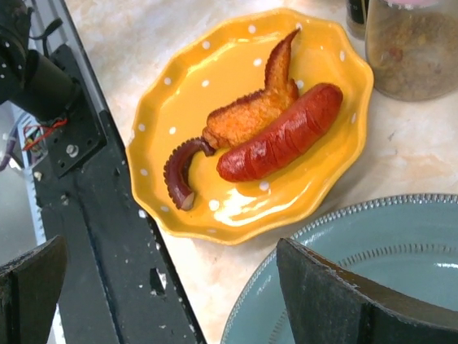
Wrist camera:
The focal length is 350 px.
Which way to the yellow dotted plate at (225, 73) from the tool tip, left or right? Right.
Identify whether the sausage is left or right of the gripper in the image. Right.
Approach-axis distance from fingertips to the grey-green plate at (404, 261), please. (in mm) A rough figure will do. 16 millimetres.
How far is it, along the gripper's heading, from the fingertips to the yellow dotted plate at (225, 73)? (in mm) A rough figure will do. 198 millimetres.
The grey-green plate at (404, 261) right of the gripper? Yes.
How far past the fingertips, in the pointing direction, is the sausage? (in mm) A rough figure will do. 100 millimetres.
